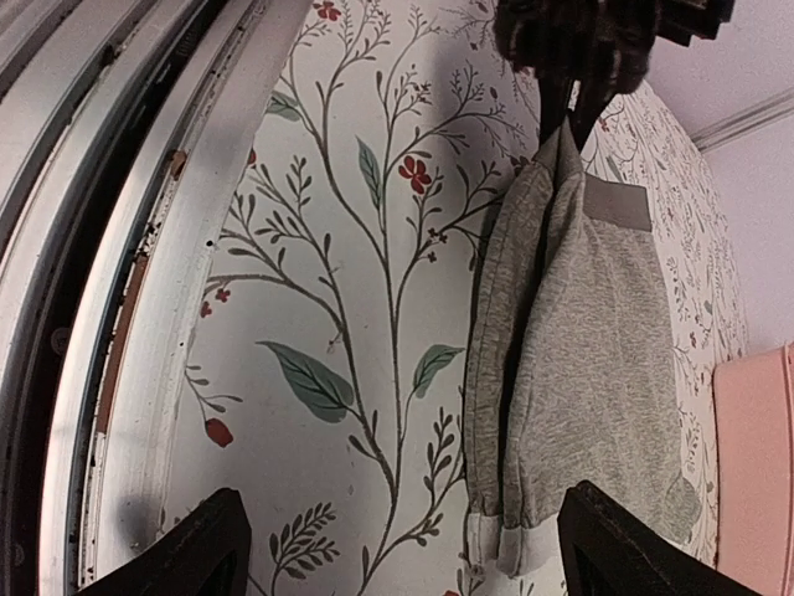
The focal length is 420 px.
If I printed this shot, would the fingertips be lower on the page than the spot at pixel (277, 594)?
no
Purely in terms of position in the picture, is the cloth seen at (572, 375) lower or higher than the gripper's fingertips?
higher
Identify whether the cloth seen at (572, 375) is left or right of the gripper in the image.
right
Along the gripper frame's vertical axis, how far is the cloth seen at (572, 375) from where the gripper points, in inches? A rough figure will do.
down: 1 in
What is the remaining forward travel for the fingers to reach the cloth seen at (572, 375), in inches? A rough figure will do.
3 in
